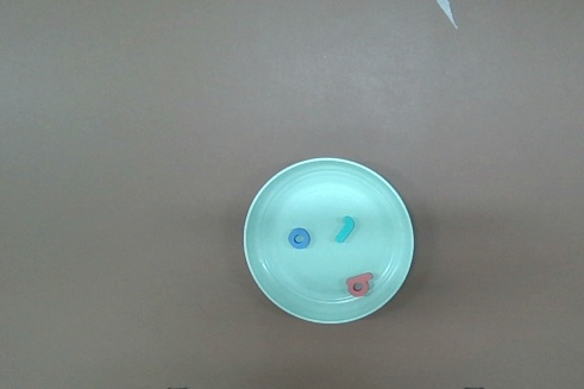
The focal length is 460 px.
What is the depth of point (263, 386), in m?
0.603
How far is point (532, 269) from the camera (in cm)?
56.1
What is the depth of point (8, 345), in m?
0.604
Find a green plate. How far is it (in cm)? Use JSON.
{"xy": [325, 195], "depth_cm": 54.7}
